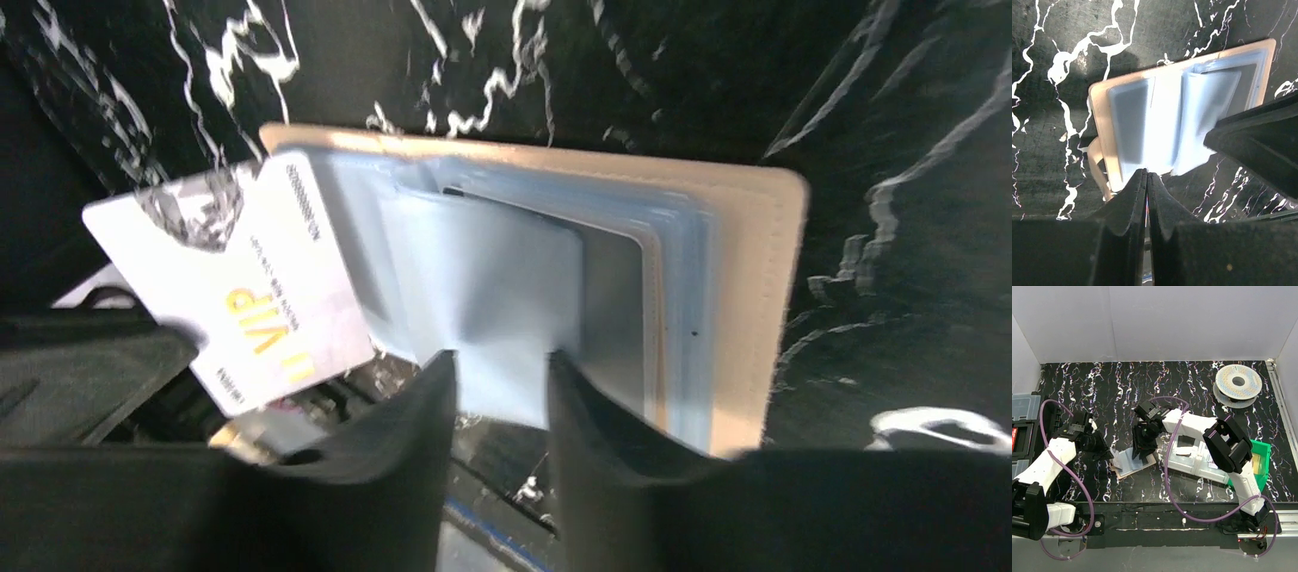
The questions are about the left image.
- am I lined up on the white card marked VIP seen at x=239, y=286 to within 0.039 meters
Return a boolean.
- false
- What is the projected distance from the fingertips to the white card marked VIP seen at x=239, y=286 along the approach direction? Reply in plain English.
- Counting only the direction the gripper points, the white card marked VIP seen at x=239, y=286 is ahead of the jaw tips by 18 millimeters.
